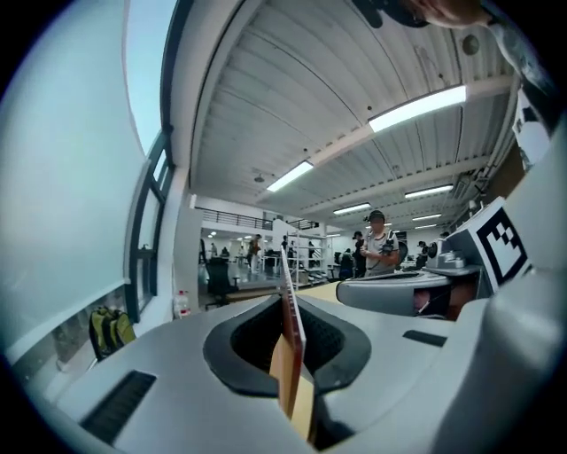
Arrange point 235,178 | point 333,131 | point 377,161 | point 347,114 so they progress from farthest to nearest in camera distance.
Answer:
point 235,178 → point 377,161 → point 333,131 → point 347,114

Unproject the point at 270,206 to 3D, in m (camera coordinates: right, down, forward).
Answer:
(-0.375, -0.788, 4.328)

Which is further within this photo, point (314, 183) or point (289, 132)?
point (314, 183)

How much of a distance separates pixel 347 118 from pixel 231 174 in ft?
7.97

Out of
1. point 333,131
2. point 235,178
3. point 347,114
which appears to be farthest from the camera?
point 235,178

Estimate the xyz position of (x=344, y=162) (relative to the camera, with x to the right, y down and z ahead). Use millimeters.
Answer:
(1171, -1277, 2247)

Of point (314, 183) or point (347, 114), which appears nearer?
point (347, 114)

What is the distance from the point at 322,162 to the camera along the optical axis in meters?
2.01

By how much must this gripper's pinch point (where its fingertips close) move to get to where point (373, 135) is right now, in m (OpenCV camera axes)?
(1.174, -1.287, 1.215)

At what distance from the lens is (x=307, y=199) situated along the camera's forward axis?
156.02 inches

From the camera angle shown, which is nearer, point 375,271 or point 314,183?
point 375,271

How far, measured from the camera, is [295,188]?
3364 millimetres

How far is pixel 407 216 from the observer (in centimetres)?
461.5

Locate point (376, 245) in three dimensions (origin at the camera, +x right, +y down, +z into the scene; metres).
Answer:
(1.193, 0.190, 1.499)

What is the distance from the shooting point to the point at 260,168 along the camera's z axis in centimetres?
258.1

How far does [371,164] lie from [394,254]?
5.932 ft

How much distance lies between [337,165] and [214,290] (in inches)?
129.15

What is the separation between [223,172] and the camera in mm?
2670

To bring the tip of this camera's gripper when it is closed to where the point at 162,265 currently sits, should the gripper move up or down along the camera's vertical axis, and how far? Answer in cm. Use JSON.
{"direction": "down", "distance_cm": 47.9}

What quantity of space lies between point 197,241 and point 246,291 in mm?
1815

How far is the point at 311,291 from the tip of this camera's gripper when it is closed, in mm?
1500

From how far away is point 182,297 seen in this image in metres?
1.56

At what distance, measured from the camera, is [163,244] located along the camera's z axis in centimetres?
165.2

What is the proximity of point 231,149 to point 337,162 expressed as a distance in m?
1.92

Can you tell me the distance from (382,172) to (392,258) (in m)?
2.03

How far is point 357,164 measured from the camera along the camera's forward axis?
2236 millimetres

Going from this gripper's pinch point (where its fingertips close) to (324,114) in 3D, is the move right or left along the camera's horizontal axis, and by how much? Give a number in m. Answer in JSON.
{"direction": "right", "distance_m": 0.529}
